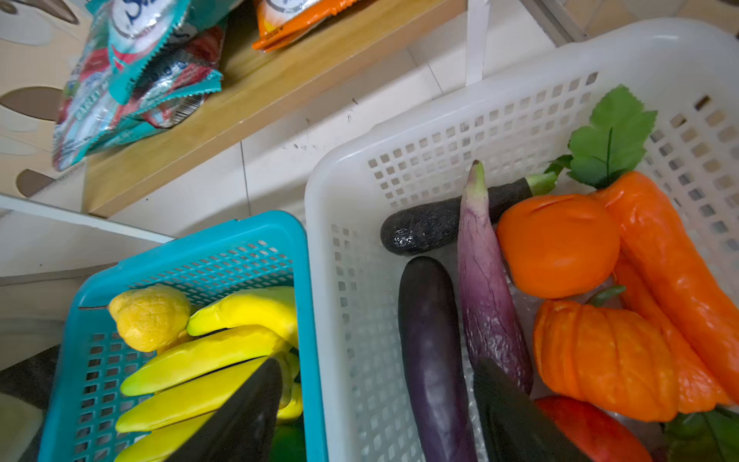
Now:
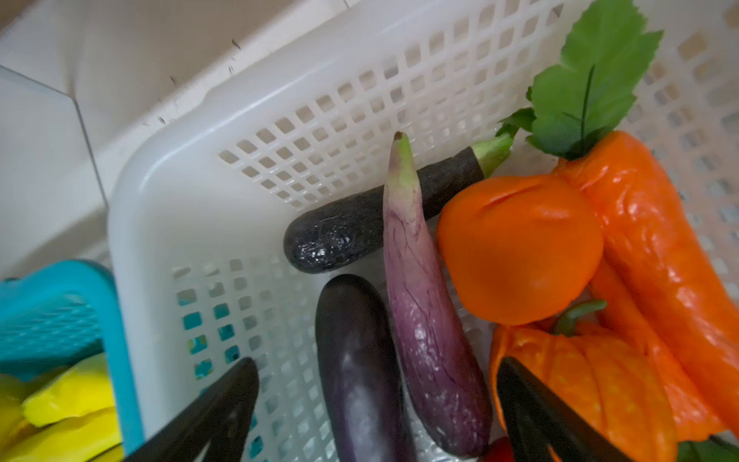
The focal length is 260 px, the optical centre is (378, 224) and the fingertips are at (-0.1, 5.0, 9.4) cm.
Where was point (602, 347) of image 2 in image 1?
[620, 314]
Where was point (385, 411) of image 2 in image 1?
[449, 353]
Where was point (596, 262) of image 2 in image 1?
[616, 254]
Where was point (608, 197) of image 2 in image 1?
[624, 211]
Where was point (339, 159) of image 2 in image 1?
[431, 175]
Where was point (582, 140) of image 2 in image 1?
[608, 176]
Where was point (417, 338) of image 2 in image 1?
[479, 295]
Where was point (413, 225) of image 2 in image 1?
[483, 218]
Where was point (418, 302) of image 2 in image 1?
[483, 270]
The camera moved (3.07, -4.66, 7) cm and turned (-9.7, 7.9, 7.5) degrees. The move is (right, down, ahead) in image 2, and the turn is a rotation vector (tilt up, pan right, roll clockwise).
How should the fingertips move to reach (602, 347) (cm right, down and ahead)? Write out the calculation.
In image 1: (620, 314)
Lens distortion: small
Without the rotation = (620, 314) rotated by (9.7, -7.9, -7.5) degrees = (560, 235)
Shift in y = 235 - 347 = -112 px
Pixels from centre = 235 - 224 = 11 px
Depth = (focal length · move down - pixels from centre · move ahead) / shift = (260 · (-4.66) - 11 · 7) / (-112) = (-1211.6 - 77) / (-112) = -1288.6 / (-112) = 11.5 cm
Right of the camera ≈ 9.9 cm
Down from the camera ≈ 5.1 cm
From the fingertips = (right, down, depth) - fingertips = (9.9, 5.1, 11.5) - (-0.1, 5.0, 9.4) = (10.0, 0.1, 2.1) cm
Between the fingers? no
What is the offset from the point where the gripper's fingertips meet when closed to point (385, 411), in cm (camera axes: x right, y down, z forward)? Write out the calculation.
In image 1: (449, 353)
Lens distortion: small
Without the rotation = (449, 353) rotated by (9.7, -7.9, -7.5) degrees = (420, 292)
Shift in y = 292 - 411 = -119 px
Pixels from centre = 292 - 224 = 68 px
Depth = (focal length · move down - pixels from centre · move ahead) / shift = (260 · (-4.66) - 68 · 7) / (-119) = (-1211.6 - 476) / (-119) = -1687.6 / (-119) = 14.2 cm
Right of the camera ≈ 0.4 cm
Down from the camera ≈ 9.6 cm
From the fingertips = (right, down, depth) - fingertips = (0.4, 9.6, 14.2) - (-0.1, 5.0, 9.4) = (0.5, 4.6, 4.8) cm
Between the fingers? no
